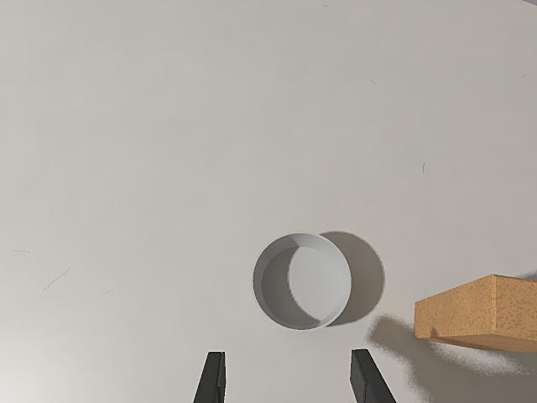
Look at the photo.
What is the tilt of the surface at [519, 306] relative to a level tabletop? about 0 degrees
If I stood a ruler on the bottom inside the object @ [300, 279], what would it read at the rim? about 2 cm
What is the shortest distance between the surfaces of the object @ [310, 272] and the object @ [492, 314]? about 4 cm
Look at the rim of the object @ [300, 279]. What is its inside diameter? about 5 cm
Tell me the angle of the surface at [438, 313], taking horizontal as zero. about 90 degrees
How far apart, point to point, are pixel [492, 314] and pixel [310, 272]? about 11 cm
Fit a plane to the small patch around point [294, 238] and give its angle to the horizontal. about 84 degrees
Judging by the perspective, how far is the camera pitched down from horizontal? about 71 degrees
